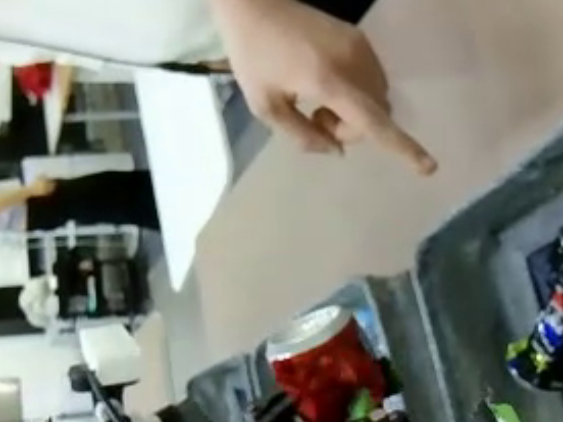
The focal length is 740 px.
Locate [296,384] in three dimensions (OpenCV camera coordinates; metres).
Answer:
(0.009, 0.093, 0.398)

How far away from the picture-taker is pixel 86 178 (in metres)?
3.709

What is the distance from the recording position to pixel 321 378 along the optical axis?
0.397 metres

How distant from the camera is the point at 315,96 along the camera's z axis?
1.605 ft

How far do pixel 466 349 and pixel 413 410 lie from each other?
8.9 centimetres

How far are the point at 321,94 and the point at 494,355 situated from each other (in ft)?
0.786

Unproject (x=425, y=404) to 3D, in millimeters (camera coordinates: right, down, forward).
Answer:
(122, 161, 606)

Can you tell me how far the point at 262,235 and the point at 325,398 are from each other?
69.0 cm

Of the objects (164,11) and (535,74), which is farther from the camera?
(164,11)

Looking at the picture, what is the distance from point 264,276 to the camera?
107.3 centimetres

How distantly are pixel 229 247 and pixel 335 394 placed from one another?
82.2cm

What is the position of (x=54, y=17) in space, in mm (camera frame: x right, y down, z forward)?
(-256, -223, 807)

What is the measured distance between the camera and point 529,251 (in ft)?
1.793

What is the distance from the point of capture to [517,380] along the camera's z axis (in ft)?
1.771

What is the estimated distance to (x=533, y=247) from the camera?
0.543 metres

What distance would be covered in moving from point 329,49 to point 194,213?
1.417 m

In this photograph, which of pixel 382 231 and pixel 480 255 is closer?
pixel 480 255

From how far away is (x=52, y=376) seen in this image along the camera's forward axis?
6320 mm

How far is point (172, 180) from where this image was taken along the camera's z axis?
2070mm

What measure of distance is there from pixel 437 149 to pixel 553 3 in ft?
0.635
